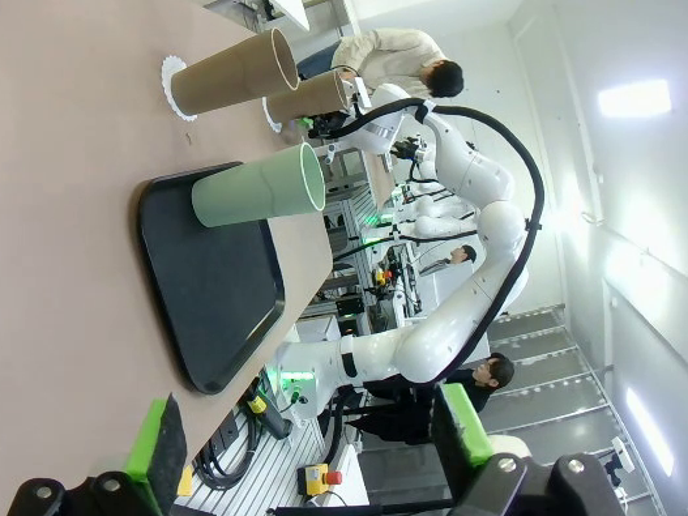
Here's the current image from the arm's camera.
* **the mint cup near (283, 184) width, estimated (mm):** 72
